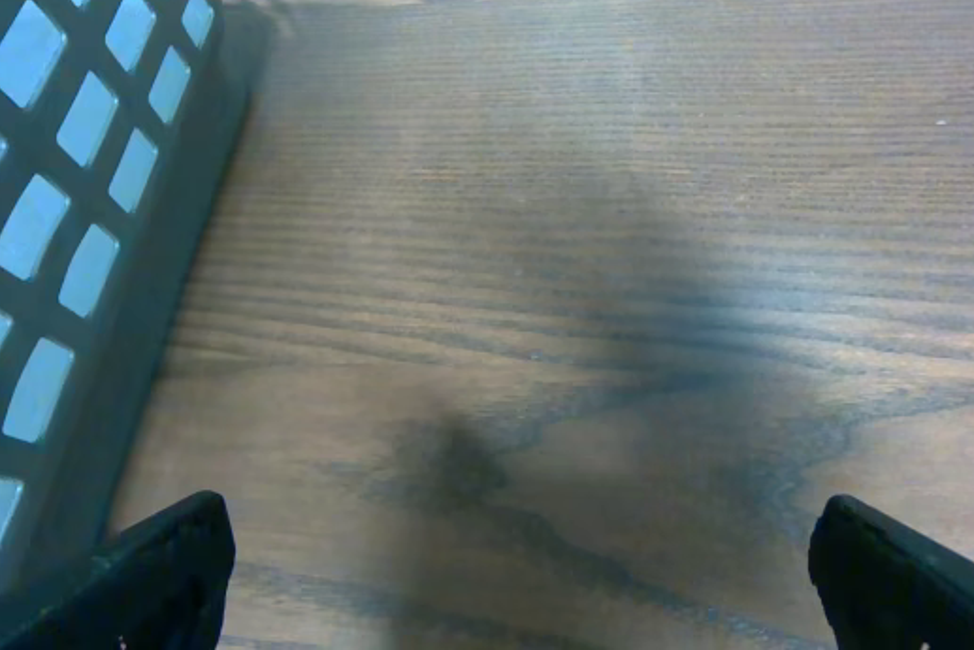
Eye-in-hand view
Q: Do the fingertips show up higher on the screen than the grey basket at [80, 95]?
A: no
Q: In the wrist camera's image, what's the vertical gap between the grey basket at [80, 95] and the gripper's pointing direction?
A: 5.3 centimeters up
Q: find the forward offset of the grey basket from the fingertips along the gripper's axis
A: 10.1 centimeters
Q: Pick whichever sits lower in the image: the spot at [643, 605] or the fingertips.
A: the spot at [643, 605]
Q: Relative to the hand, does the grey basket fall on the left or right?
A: left
